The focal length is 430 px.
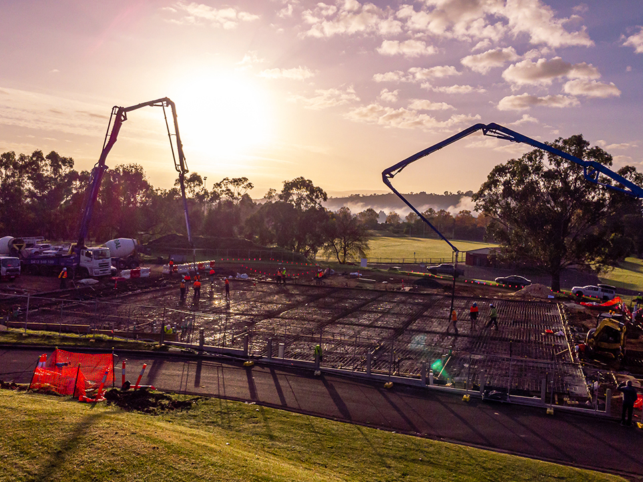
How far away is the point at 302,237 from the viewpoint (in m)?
74.5

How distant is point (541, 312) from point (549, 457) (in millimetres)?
24676

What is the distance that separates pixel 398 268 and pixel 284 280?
3320 cm

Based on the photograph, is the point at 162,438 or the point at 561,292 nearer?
the point at 162,438

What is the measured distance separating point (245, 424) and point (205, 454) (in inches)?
150

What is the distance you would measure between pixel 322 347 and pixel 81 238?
32.7 meters

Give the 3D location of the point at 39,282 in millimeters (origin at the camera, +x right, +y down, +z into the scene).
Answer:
(-26280, 3844, 40883)

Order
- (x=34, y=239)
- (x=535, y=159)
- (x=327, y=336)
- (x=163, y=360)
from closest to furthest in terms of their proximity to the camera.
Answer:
(x=163, y=360) → (x=327, y=336) → (x=535, y=159) → (x=34, y=239)

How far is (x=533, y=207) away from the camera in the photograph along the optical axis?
1946 inches

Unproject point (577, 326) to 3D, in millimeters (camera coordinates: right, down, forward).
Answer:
(17827, 5975, 29619)

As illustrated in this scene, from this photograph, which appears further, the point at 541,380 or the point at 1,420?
the point at 541,380

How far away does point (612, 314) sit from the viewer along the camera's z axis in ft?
92.4

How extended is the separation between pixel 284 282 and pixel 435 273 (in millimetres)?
26115

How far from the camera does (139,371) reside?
1811 centimetres

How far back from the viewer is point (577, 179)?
46.9 meters

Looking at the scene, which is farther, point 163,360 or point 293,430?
point 163,360

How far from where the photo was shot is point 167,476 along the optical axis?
837 centimetres

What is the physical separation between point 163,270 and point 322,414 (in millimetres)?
37892

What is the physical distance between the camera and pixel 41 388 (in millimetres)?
14873

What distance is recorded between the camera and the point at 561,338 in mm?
25864

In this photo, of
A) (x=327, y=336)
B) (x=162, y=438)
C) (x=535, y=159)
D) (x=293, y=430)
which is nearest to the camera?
(x=162, y=438)

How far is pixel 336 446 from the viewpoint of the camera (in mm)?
11812

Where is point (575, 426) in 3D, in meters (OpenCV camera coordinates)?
(8.28, 6.07, 13.90)
